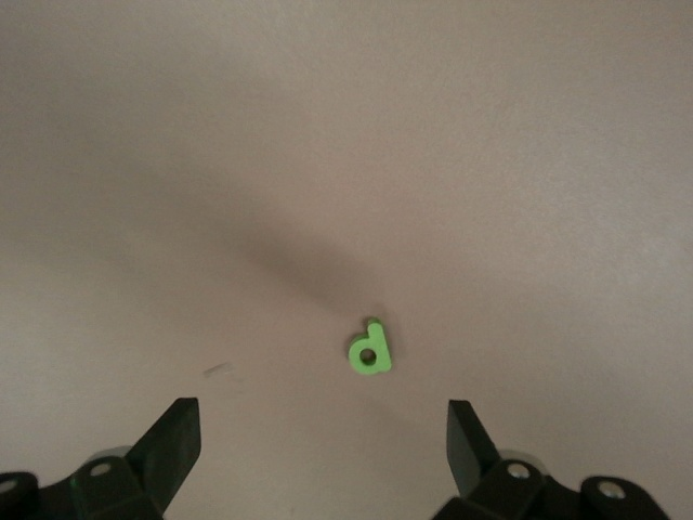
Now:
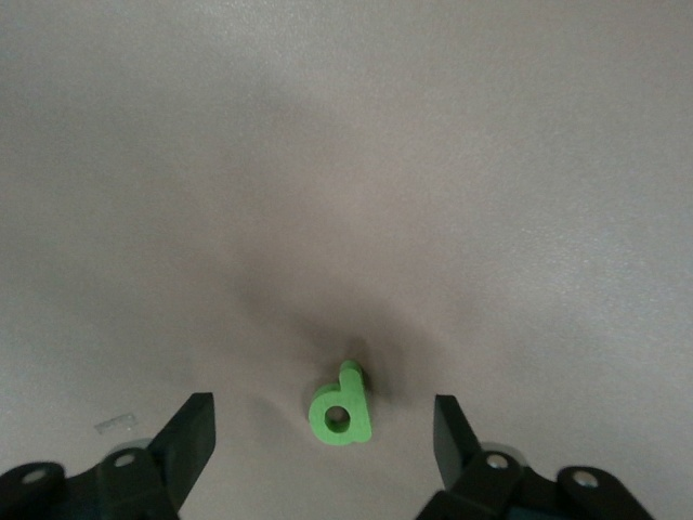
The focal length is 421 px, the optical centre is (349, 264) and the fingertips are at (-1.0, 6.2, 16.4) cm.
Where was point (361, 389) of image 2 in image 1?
[382, 336]
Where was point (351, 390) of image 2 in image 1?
[376, 337]
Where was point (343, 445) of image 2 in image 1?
[373, 374]
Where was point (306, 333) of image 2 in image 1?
[338, 298]
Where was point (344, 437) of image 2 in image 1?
[373, 368]
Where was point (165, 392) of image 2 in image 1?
[247, 344]
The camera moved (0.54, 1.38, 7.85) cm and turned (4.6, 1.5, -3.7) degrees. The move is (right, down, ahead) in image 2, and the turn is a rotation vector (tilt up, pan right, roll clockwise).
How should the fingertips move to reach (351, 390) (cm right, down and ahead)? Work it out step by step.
In image 1: (376, 337)
Lens distortion: small, but the parallax is too slight for a reliable depth
Depth ~ 16.2 cm
Right of the camera = (x - centre x) * depth / focal length = (351 - 349) * 16.2 / 421 = 0.1 cm
Down from the camera = (y - centre y) * depth / focal length = (390 - 264) * 16.2 / 421 = 4.8 cm
From the fingertips = (right, down, depth) - fingertips = (0.1, 4.8, 16.2) - (-1.0, 6.2, 16.4) = (1.1, -1.4, -0.2) cm
Between the fingers? maybe
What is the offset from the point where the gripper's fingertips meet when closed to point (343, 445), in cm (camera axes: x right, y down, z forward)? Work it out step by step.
In image 1: (373, 374)
Lens distortion: small
Without the rotation = (373, 374) rotated by (-4.6, -1.5, 3.7) degrees = (354, 412)
Shift in y = 412 - 445 = -33 px
Pixels from centre = 412 - 264 = 148 px
Depth = (focal length * move down - pixels from centre * move ahead) / shift = (421 * 1.38 - 148 * 7.85) / (-33) = (580.98 - 1161.8) / (-33) = -580.82 / (-33) = 17.6 cm
Right of the camera = (x - centre x) * depth / focal length = (343 - 349) * 17.6 / 421 = -0.3 cm
Down from the camera = (y - centre y) * depth / focal length = (445 - 264) * 17.6 / 421 = 7.6 cm
From the fingertips = (right, down, depth) - fingertips = (-0.3, 7.6, 17.6) - (-1.0, 6.2, 16.4) = (0.7, 1.4, 1.2) cm
Between the fingers? maybe
